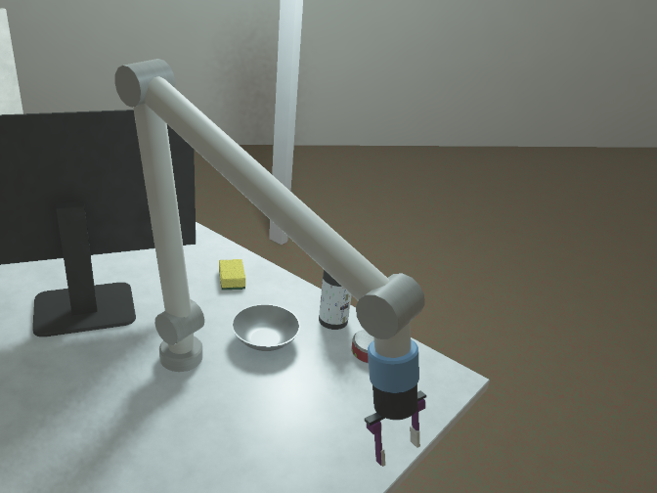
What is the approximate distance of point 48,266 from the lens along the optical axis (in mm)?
1525

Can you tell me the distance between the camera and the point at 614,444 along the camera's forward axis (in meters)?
2.07

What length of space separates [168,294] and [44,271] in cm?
52.7

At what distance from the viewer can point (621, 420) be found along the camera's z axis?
7.138ft

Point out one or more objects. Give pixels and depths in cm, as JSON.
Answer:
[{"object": "bowl", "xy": [265, 327], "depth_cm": 138.9}, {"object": "monitor", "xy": [46, 201], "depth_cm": 122.7}, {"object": "sponge", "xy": [232, 274], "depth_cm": 151.3}]

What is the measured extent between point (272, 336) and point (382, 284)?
1.864ft

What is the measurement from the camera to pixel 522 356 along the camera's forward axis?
7.962 feet

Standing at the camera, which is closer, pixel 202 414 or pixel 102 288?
pixel 202 414

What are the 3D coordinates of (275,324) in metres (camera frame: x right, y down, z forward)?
(-0.123, 0.178, 1.393)

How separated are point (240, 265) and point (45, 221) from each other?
0.49 metres

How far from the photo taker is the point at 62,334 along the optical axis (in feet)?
4.27

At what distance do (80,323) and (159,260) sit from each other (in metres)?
0.33

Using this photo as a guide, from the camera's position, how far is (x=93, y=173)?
1.23 m

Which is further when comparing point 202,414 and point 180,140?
point 180,140

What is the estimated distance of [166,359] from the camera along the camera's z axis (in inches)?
48.29

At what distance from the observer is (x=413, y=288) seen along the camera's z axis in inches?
33.85

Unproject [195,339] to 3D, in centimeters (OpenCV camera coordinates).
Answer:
(-28.3, 19.8, 128.0)
